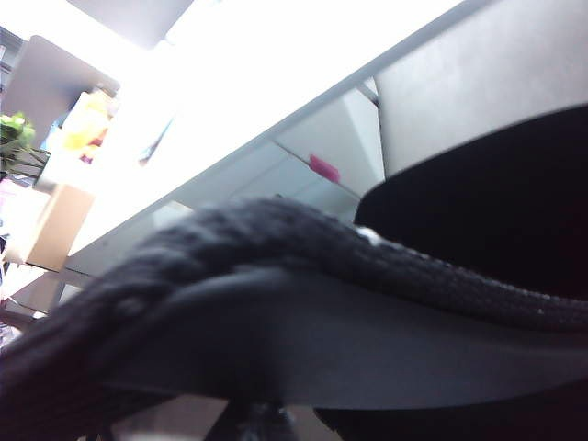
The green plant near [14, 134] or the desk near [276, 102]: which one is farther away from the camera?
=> The green plant.
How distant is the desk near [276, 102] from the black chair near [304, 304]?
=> 0.57 m.
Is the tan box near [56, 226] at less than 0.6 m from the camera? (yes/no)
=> No.
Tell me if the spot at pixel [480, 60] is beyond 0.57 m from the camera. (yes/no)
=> Yes.
